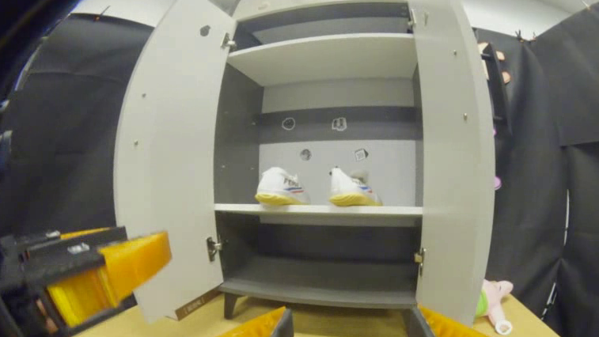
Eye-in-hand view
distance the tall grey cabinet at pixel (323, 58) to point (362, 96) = 200 mm
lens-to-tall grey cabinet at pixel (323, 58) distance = 634 mm
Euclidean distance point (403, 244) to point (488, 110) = 573 mm
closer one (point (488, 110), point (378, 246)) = point (488, 110)
